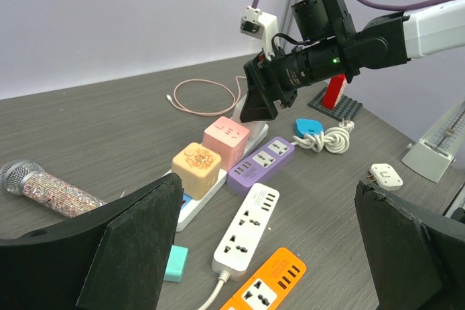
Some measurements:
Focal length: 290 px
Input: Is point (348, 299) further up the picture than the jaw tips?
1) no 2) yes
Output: 1
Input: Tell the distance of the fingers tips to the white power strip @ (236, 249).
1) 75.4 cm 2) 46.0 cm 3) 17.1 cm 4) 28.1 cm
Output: 4
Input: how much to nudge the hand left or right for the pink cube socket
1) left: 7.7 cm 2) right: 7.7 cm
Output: 1
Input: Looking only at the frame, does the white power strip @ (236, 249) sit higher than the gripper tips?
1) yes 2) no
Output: 2
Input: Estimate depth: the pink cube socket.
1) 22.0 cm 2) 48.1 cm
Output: 2
